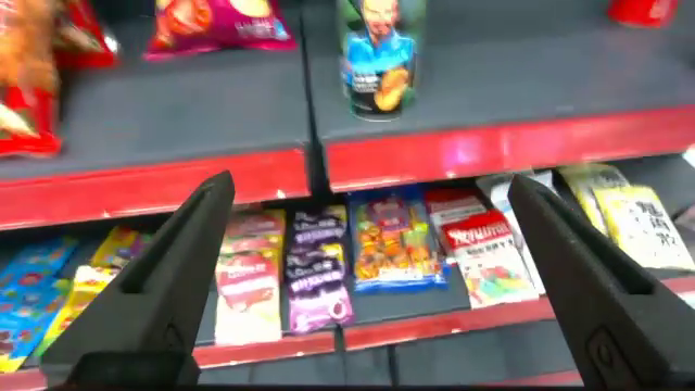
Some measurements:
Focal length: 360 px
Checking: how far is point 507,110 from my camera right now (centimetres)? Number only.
30
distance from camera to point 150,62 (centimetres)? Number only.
39
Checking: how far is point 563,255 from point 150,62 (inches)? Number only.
17
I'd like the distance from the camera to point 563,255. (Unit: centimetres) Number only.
10
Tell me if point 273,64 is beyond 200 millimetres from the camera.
Yes
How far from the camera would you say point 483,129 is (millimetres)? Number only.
287
